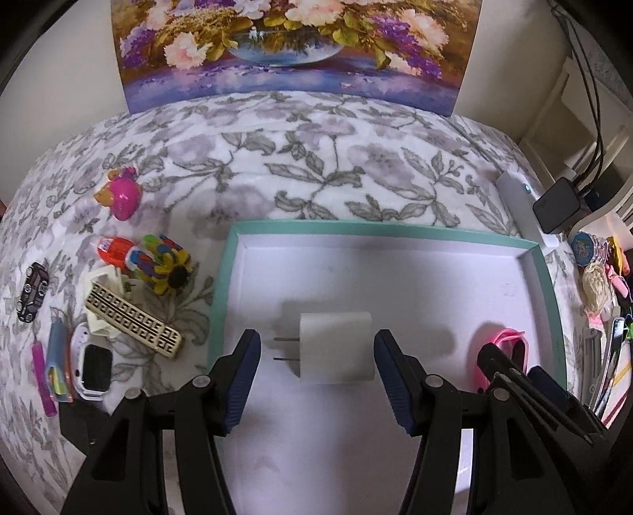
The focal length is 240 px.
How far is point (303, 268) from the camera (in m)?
0.175
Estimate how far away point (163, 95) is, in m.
0.274
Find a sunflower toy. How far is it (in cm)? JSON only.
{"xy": [170, 273], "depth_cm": 14.3}
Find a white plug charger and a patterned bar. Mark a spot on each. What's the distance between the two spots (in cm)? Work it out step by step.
White plug charger: pixel (336, 349), depth ≈ 12.2 cm
Patterned bar: pixel (135, 321), depth ≈ 12.7 cm
Difference across the image ≈ 13.2 cm
Depth difference = 12.7 − 12.2 = 0.5 cm
Distance = √(difference across the image² + depth difference²) = √(13.2² + 0.5²) = 13.2 cm
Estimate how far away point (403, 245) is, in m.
0.182
